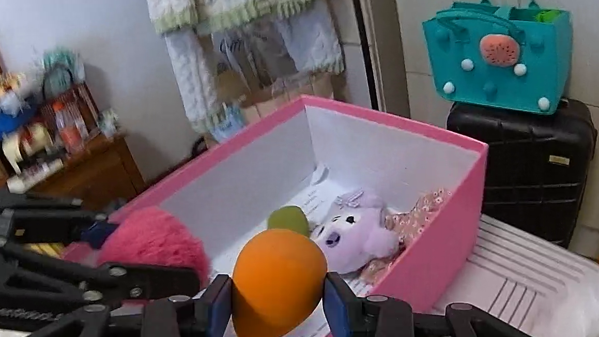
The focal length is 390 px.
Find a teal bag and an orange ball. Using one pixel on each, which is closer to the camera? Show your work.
Teal bag: at (492, 56), depth ≈ 64.3 cm
Orange ball: at (280, 268), depth ≈ 13.5 cm
Comparison: 13.5 < 64.3
Closer to the camera: orange ball
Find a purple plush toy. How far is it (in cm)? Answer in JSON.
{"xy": [352, 235], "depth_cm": 30.9}
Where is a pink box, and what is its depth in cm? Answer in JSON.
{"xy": [226, 194], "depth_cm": 37.0}
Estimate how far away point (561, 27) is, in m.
0.561
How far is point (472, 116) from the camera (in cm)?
76.1
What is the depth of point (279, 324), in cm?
13.4
